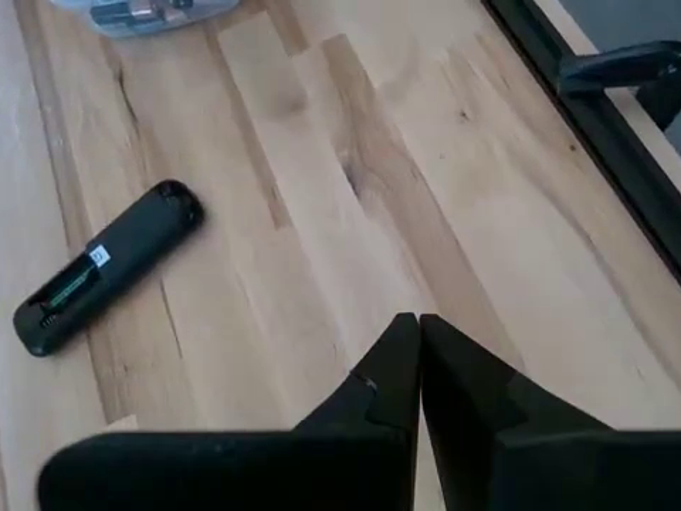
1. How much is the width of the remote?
1.5 inches
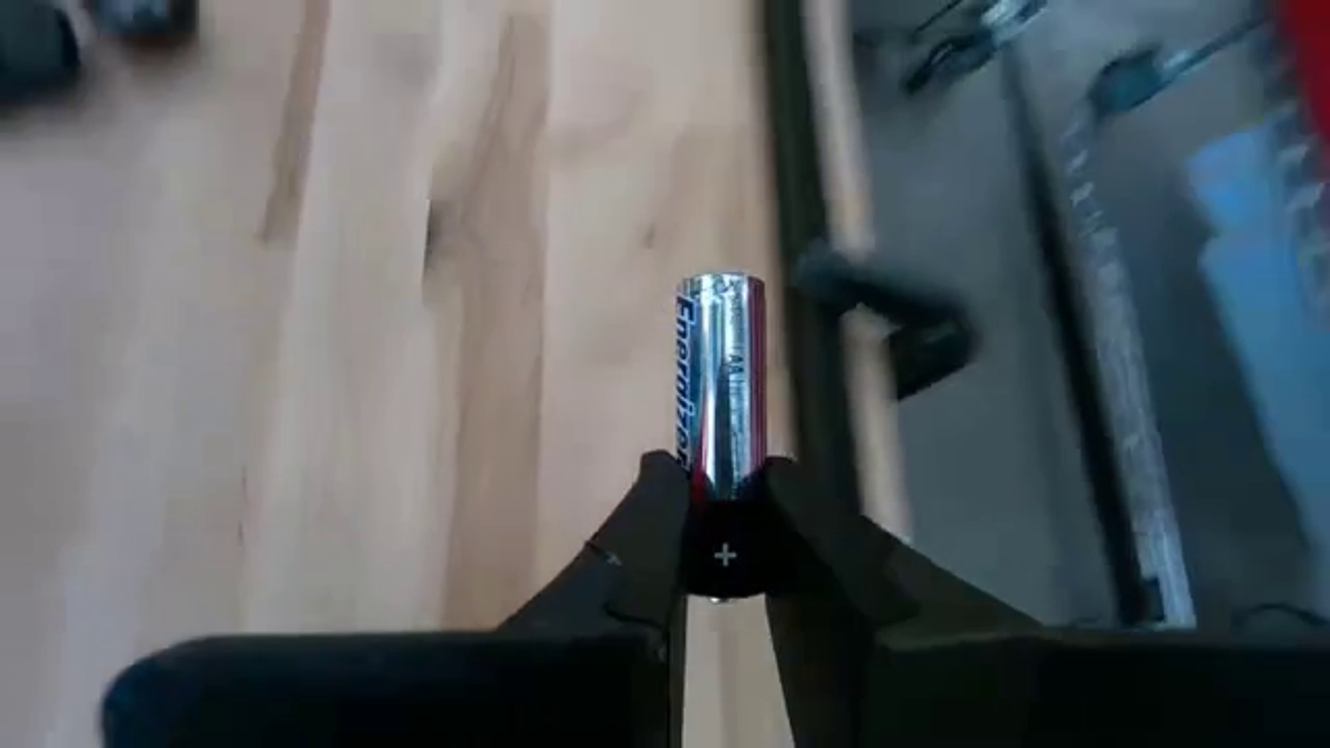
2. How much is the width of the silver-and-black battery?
0.5 inches
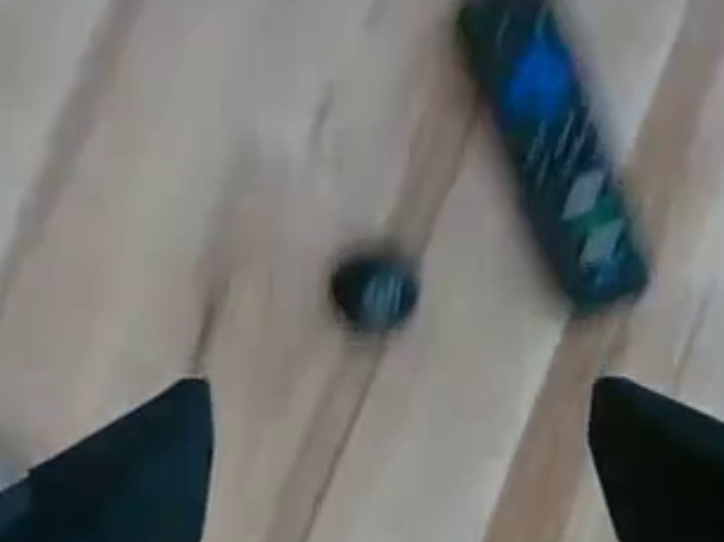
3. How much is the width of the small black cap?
1.3 inches
